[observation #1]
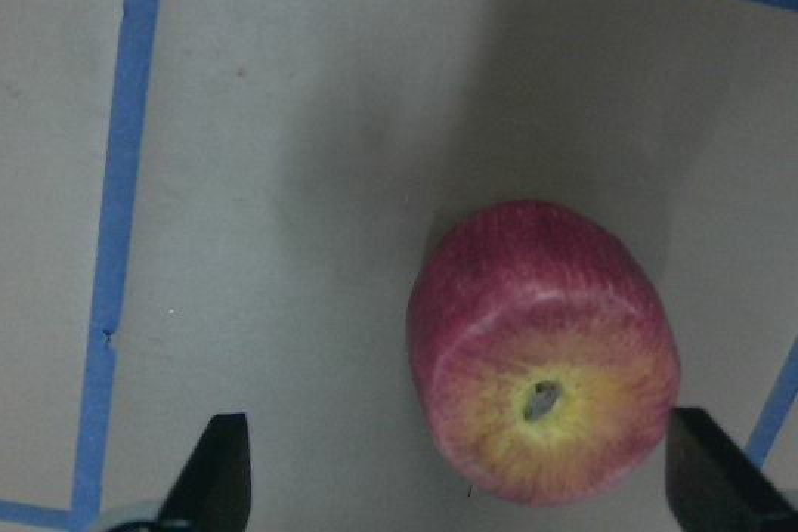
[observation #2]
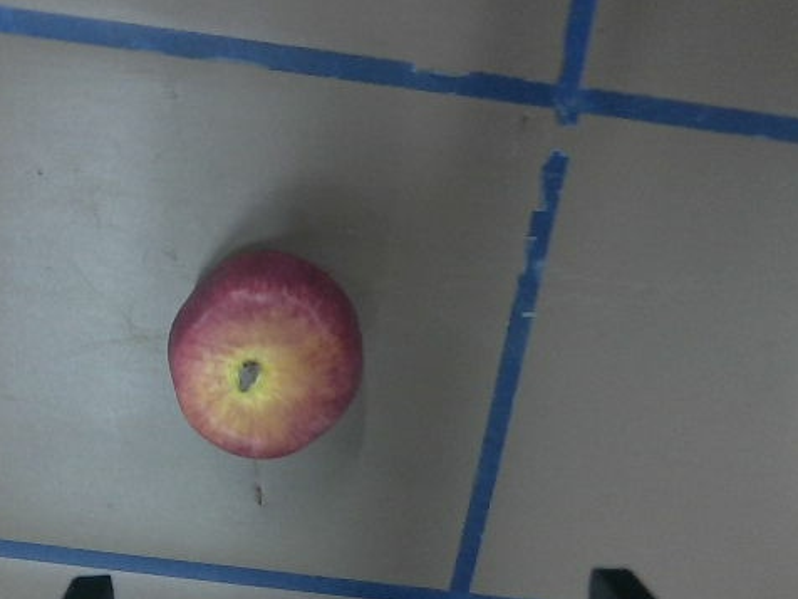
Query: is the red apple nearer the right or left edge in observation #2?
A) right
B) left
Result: B
